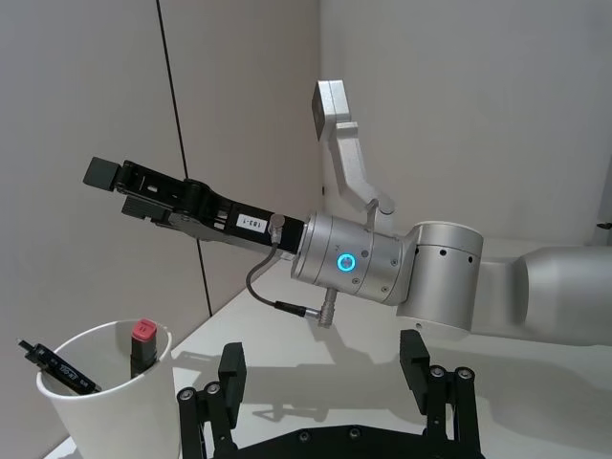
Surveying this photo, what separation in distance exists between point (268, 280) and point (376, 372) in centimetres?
24.9

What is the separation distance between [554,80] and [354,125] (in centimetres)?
46.9

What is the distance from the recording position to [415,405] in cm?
36.5

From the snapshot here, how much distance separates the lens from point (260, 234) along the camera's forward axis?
27.3cm

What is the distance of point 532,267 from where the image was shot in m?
0.28

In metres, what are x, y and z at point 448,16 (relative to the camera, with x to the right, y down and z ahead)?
(0.231, -0.342, 0.615)

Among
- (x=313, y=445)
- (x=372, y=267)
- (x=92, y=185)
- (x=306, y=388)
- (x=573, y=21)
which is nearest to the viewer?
(x=313, y=445)

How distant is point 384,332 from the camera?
477 mm

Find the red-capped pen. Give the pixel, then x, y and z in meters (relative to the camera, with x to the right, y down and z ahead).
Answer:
[142,341], at (-0.104, 0.074, 0.236)

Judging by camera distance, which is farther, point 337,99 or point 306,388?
point 306,388

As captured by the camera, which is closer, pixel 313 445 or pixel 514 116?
pixel 313 445

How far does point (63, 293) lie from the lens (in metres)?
0.32

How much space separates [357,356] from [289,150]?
1.220 feet

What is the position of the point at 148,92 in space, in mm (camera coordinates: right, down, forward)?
(-164, -136, 384)

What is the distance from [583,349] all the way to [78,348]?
1.709ft

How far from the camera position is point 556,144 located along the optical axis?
0.62 meters

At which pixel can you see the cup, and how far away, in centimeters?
(106,416), 24.2 centimeters

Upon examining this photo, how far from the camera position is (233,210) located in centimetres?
27.3

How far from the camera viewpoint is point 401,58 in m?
0.66
